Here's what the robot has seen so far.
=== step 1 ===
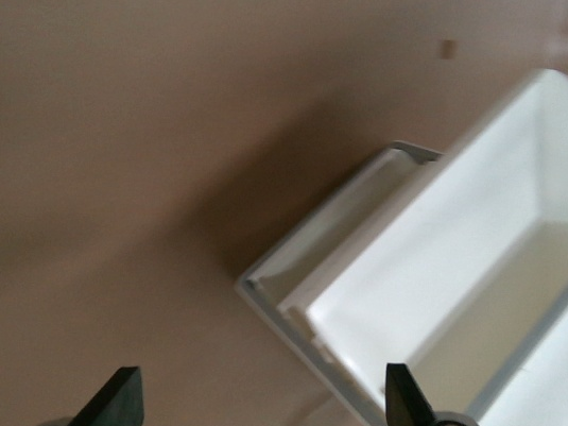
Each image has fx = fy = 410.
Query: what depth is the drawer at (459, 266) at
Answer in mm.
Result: 398
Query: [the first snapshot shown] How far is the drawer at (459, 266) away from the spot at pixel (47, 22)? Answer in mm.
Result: 403
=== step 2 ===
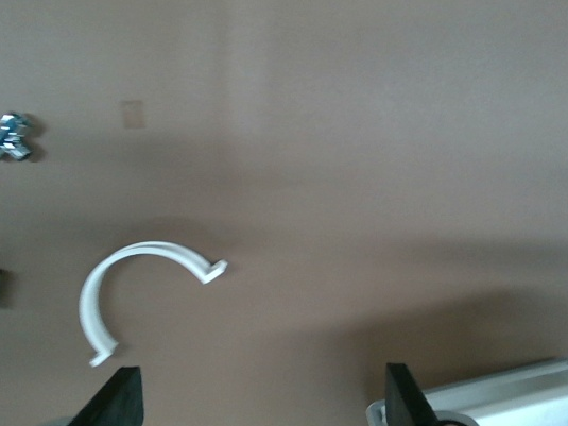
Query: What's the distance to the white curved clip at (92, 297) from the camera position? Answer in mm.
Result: 477
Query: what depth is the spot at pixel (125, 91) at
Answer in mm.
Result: 437
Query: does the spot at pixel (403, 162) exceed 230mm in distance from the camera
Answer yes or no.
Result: Yes
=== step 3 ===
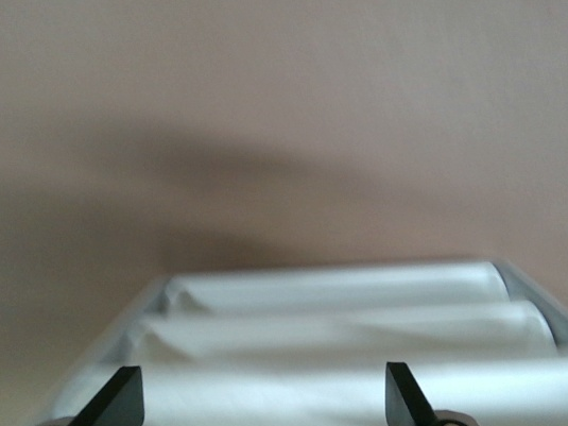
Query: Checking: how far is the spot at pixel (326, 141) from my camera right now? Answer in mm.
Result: 310
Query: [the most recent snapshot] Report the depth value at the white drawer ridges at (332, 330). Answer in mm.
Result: 257
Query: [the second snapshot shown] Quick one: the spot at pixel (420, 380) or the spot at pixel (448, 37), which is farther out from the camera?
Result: spot at pixel (420, 380)
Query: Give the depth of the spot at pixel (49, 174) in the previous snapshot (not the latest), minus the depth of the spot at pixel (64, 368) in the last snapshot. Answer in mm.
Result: 71
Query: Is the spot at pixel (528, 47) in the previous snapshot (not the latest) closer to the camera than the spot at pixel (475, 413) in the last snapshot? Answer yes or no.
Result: No
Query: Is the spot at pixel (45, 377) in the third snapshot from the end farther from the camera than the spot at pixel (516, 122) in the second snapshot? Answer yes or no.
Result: No
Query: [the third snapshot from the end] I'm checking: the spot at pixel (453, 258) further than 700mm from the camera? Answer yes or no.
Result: No
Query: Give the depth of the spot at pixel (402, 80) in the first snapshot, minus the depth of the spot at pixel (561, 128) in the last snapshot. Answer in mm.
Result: 227
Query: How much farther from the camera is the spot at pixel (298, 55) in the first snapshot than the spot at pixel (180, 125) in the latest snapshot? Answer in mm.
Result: 109
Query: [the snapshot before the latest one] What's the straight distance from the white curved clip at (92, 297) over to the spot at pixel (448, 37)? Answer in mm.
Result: 491
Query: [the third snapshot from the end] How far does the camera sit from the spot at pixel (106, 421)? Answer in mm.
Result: 122
